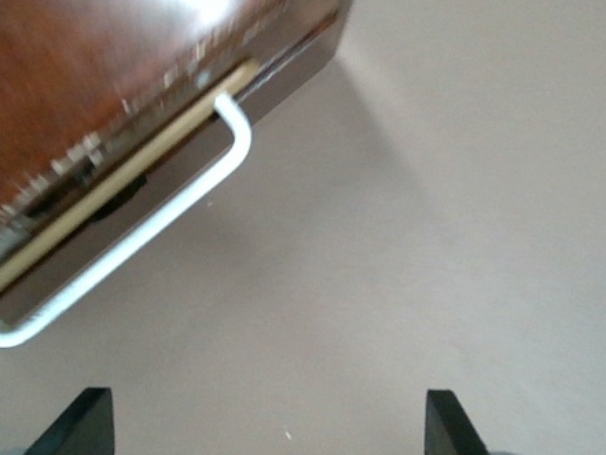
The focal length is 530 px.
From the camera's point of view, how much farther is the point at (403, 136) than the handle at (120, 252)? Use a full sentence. From the viewpoint, the point at (403, 136) is farther than the handle at (120, 252) by approximately 16.0 centimeters.
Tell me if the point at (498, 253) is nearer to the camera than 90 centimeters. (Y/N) Y
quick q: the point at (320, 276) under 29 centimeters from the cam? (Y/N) N
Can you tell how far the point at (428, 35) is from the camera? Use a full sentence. The photo places the point at (428, 35) at a depth of 41.0 centimeters.
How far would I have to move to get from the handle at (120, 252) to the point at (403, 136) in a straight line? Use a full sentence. Taking depth into account, the handle at (120, 252) and the point at (403, 136) are 24.4 centimeters apart.
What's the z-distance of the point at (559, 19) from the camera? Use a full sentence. The camera depth at the point at (559, 19) is 41.2 centimeters.
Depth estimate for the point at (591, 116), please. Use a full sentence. As far as I can tell, the point at (591, 116) is 41.6 centimeters from the camera.
